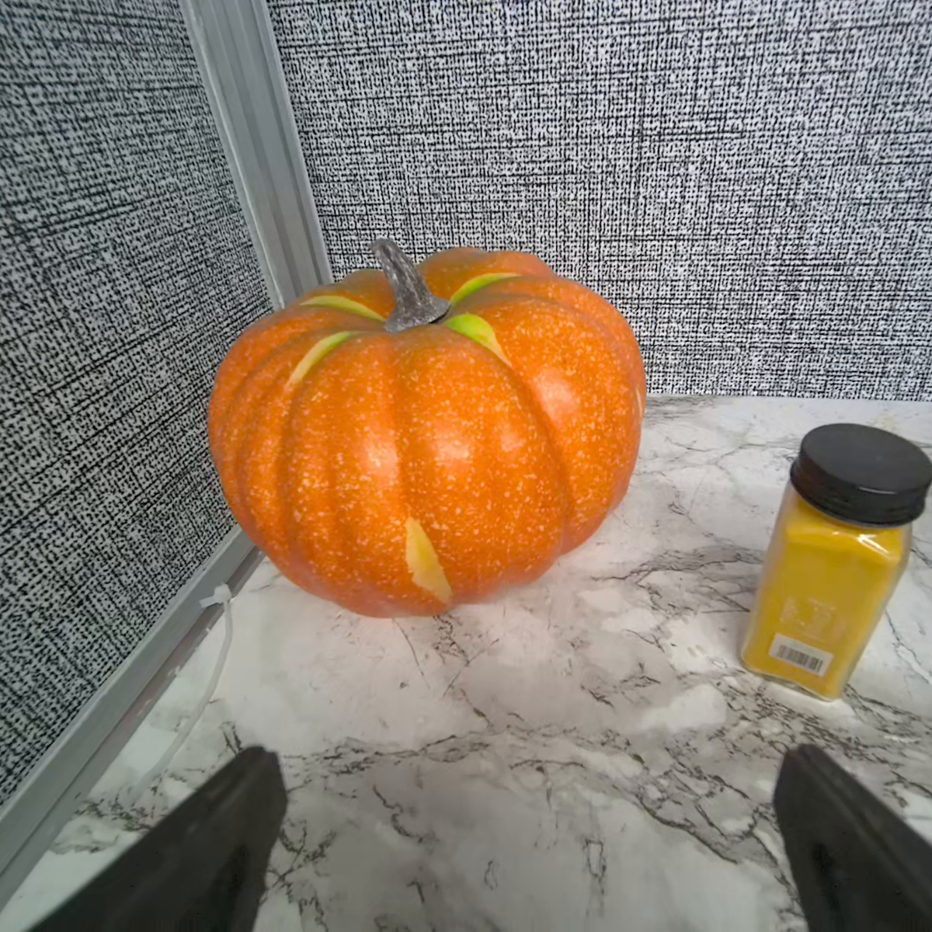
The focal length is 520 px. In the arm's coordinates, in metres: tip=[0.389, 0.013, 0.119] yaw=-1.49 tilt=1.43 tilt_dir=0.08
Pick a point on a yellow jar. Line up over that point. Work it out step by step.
Yellow jar: at (857, 477)
Spot straight below the gripper: below the picture
Error right in the picture ≈ 0.115 m
Error up in the picture ≈ 0.097 m
Picture right, in the arm's axes = (cos(yaw), sin(yaw)) = (cos(-1.49), sin(-1.49)) = (0.081, -0.997)
Picture up, in the arm's axes = (-sin(yaw), cos(yaw)) = (0.997, 0.081)
Move = error right × picture right + error up × picture up = 0.115 × (0.081, -0.997) + 0.097 × (0.997, 0.081) = (0.106, -0.107) m
Target = tip + move = (0.389, 0.013) + (0.106, -0.107) = (0.495, -0.094) m
Distance to move = √(0.106² + (-0.107)²) = 0.151 m
Already lined up (within 0.02 m)? 0.151 ≥ 0.02, so no
